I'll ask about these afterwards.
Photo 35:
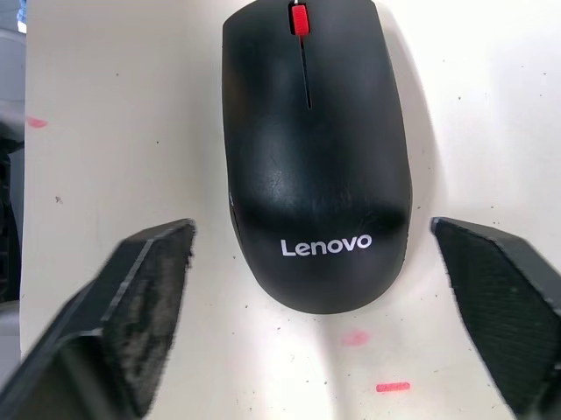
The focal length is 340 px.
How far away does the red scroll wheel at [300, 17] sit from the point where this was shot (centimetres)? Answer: The range from the camera to the red scroll wheel at [300, 17] is 12.0 cm.
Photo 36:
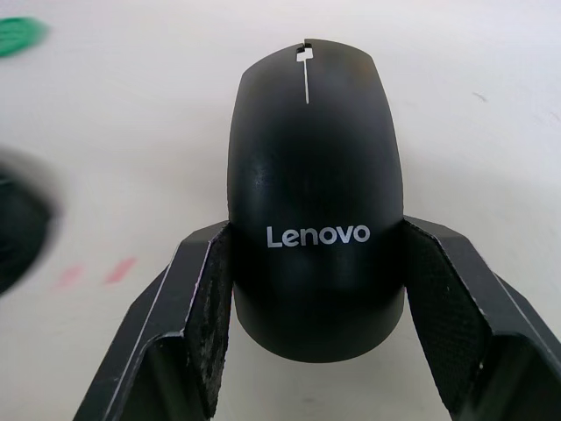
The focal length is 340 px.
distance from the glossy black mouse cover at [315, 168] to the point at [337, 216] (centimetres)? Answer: The direct distance between the glossy black mouse cover at [315, 168] and the point at [337, 216] works out to 1.3 cm.
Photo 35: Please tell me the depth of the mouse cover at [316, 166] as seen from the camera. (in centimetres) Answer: In camera coordinates, the mouse cover at [316, 166] has a depth of 10.6 cm.
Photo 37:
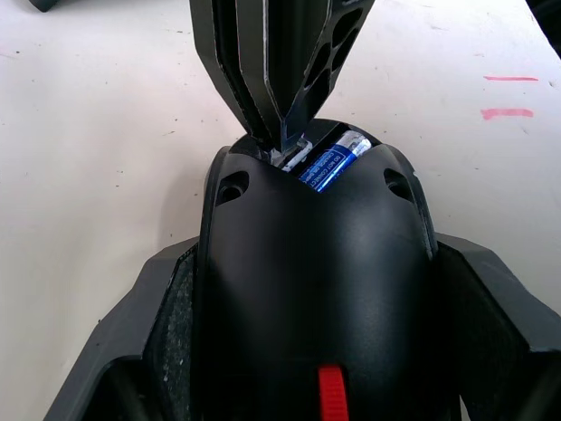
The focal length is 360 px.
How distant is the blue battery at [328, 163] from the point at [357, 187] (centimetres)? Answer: Measured point to point, the point at [357, 187] and the blue battery at [328, 163] are 1.2 cm apart.
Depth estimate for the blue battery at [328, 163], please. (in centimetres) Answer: By my estimate, the blue battery at [328, 163] is 9.9 cm from the camera.
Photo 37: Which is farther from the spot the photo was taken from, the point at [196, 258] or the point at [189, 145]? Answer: Of the point at [196, 258] and the point at [189, 145], the one with the larger depth is the point at [189, 145].
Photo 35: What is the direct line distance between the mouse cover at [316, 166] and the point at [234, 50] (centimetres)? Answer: The segment joining the mouse cover at [316, 166] and the point at [234, 50] has a length of 6.0 cm.
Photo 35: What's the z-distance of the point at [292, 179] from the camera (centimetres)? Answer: The image puts the point at [292, 179] at a depth of 10.6 cm.
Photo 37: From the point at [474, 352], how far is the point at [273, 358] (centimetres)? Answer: In the real scene, the point at [474, 352] and the point at [273, 358] are separated by 3.9 cm, point to point.
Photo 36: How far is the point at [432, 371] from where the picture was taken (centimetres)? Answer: The distance between the lens and the point at [432, 371] is 7.5 cm.
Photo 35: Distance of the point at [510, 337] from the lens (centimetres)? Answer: In camera coordinates, the point at [510, 337] has a depth of 6.9 cm.
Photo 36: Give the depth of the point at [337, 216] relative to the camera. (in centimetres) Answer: The distance between the camera and the point at [337, 216] comes out to 8.4 cm.
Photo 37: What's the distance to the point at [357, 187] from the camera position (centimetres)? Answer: The range from the camera to the point at [357, 187] is 9.3 cm.
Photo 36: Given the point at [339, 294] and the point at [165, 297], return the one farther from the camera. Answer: Measured from the camera, the farther of the point at [339, 294] and the point at [165, 297] is the point at [339, 294].
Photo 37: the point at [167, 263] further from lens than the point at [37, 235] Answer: No.
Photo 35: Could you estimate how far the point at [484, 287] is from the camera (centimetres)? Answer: The point at [484, 287] lies at roughly 7.5 cm from the camera.
